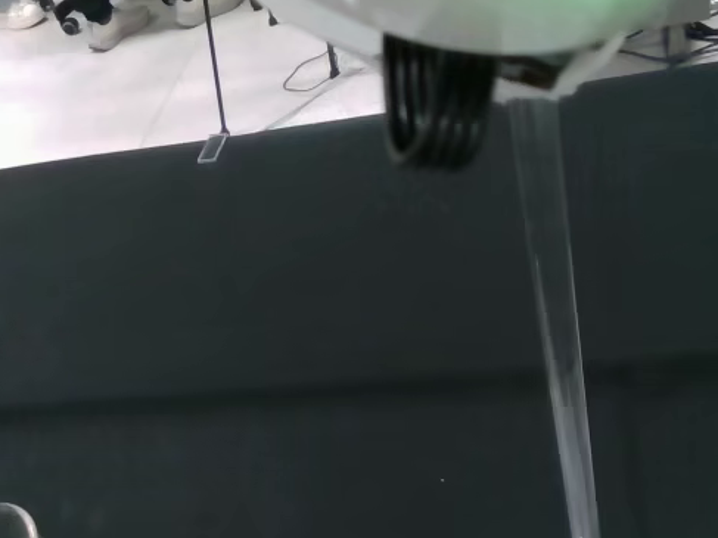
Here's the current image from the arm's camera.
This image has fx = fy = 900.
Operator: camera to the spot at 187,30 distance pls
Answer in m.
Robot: 2.97
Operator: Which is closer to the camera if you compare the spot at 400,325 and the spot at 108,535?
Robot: spot at 108,535
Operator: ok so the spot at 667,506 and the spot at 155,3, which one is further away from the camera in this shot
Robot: spot at 155,3
